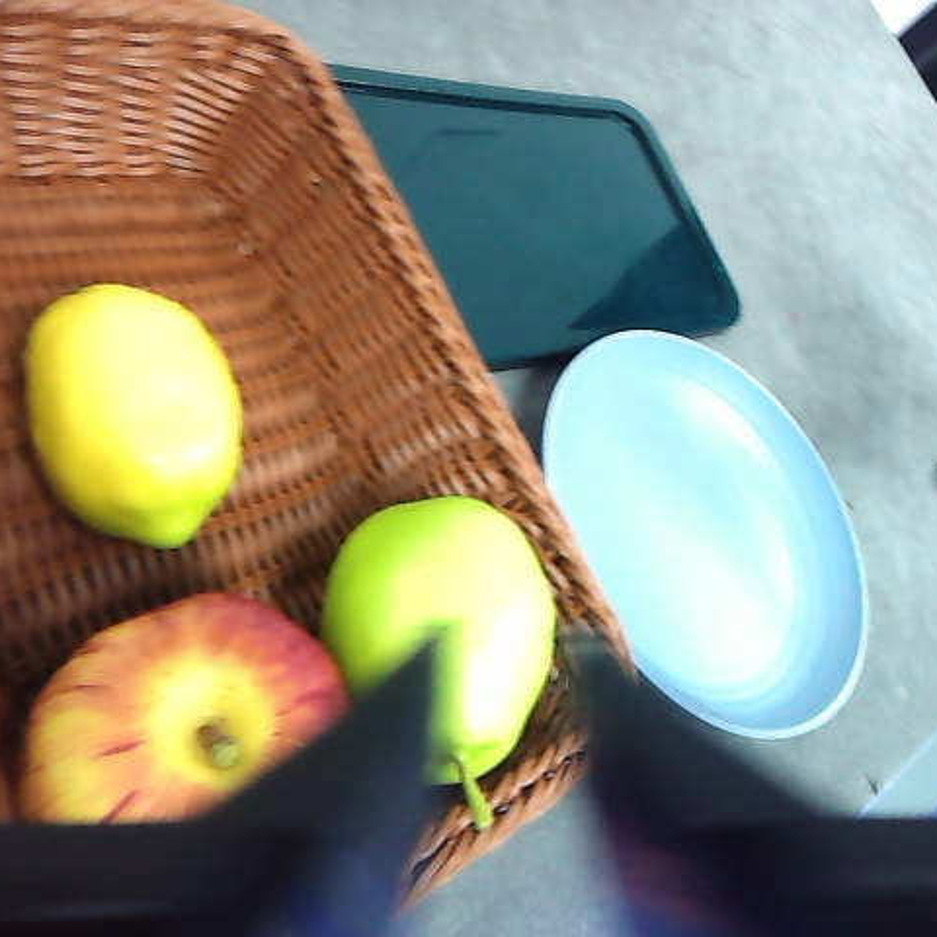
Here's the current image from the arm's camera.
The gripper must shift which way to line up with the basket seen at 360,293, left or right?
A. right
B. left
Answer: B
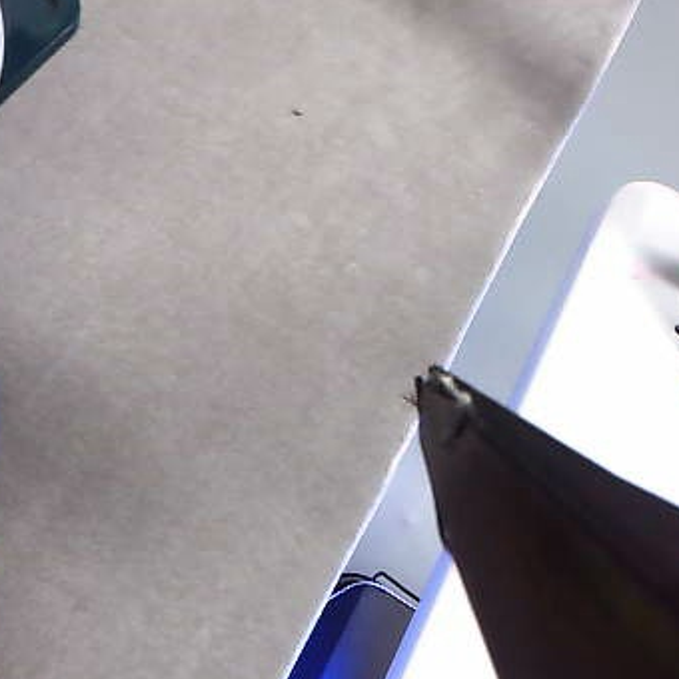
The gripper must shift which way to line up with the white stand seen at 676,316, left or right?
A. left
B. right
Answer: B
